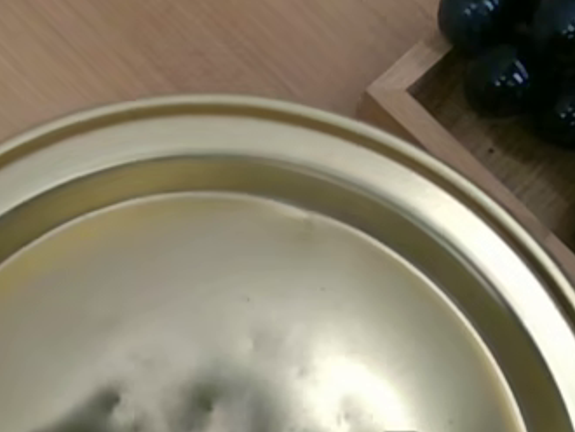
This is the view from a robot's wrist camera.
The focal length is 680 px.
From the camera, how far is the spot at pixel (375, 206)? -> ~14.3 centimeters
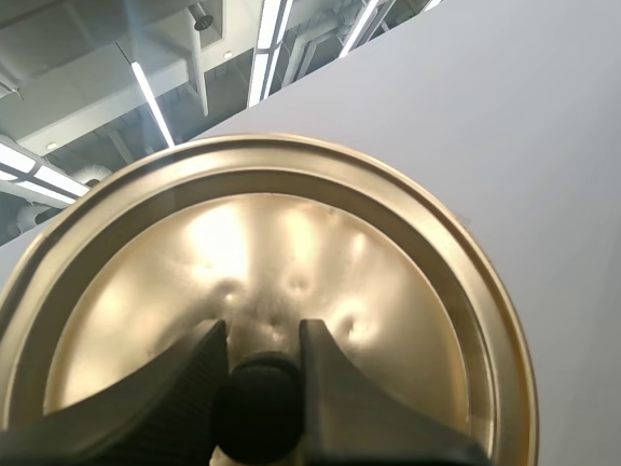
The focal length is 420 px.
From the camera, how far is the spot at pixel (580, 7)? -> ~27.9 centimeters
